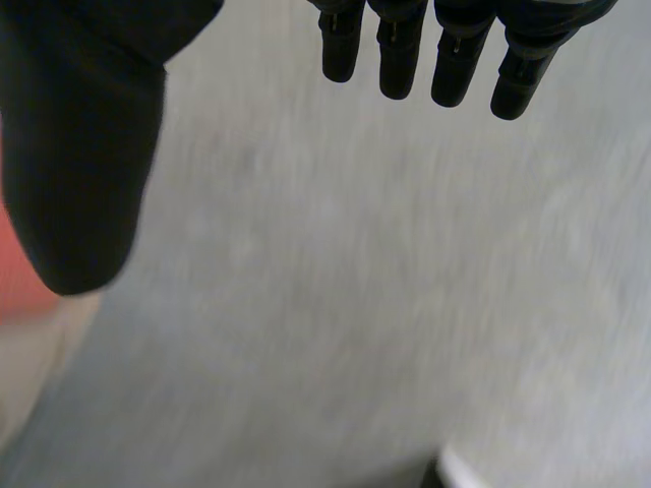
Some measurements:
I need the depth offset of the spot at (x=481, y=405) relative to the wall located at (x=356, y=296), please. [cm]
=> 22.0
How far off is the wall located at (x=356, y=296) from the spot at (x=489, y=317), in cm?
=> 33.2
Please report the distance between the lens and the spot at (x=597, y=150). [cm]
=> 78.2
Which is farther from the spot the photo was taken from, the spot at (x=489, y=317) or the spot at (x=125, y=372)?
=> spot at (x=489, y=317)
camera to the spot at (x=501, y=332) distance pls
[cm]
=> 93.7
